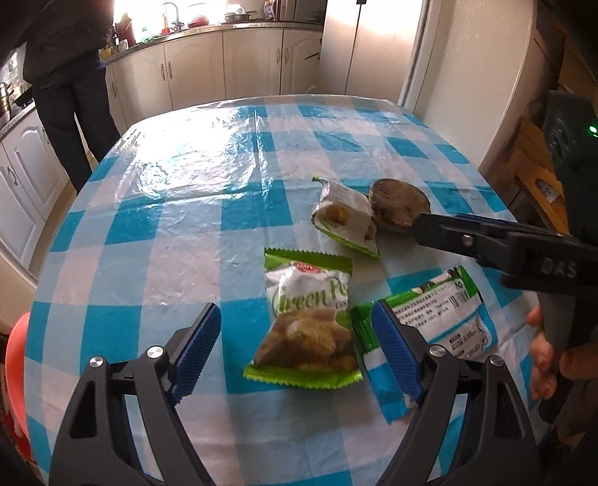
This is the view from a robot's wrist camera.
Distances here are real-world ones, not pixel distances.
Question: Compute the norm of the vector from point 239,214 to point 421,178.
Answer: I'd say 213 mm.

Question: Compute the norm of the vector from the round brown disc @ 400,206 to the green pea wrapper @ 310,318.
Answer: I'd say 114 mm.

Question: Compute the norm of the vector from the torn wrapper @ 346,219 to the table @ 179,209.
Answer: I'd say 137 mm.

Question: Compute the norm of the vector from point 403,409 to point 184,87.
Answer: I'd say 1817 mm.

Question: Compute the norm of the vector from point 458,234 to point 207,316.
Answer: I'd say 126 mm.

